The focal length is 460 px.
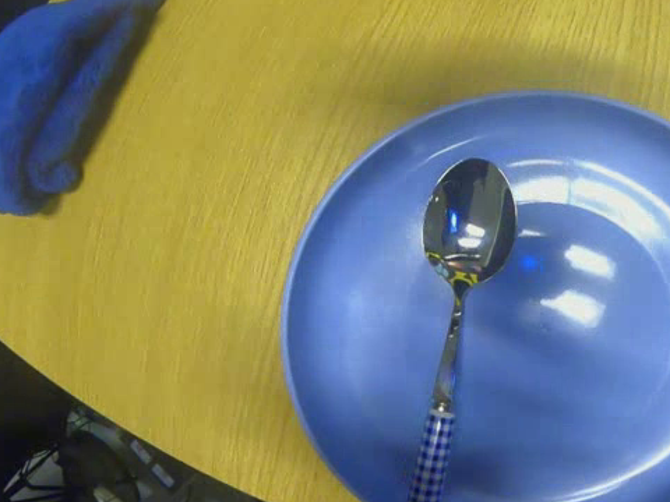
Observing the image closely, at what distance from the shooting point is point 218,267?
21.8 centimetres

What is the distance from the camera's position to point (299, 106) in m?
0.21

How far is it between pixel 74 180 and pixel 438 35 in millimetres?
228

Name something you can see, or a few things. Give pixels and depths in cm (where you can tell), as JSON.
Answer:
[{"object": "tabletop", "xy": [317, 24], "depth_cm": 21.3}, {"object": "blue cloth", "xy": [52, 87]}, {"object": "blue plate", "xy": [652, 400], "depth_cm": 14.3}, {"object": "spoon", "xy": [459, 289]}]

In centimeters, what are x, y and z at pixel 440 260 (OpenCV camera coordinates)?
(3.7, 0.3, 15.8)

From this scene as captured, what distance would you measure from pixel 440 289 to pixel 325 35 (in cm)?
15.7

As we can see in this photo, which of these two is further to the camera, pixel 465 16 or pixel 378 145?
pixel 465 16

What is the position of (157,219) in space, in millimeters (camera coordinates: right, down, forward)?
(-96, -23, 234)

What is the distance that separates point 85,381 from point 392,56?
271 mm

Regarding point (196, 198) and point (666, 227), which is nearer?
point (666, 227)

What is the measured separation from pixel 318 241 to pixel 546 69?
13.2 cm

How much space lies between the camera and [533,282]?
0.541 ft

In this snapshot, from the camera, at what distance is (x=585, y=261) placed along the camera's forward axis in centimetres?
15.9

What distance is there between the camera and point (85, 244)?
0.26 metres

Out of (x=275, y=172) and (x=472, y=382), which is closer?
(x=472, y=382)

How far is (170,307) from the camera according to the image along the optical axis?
0.23 meters

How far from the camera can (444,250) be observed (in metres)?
0.16

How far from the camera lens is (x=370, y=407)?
17.1 centimetres
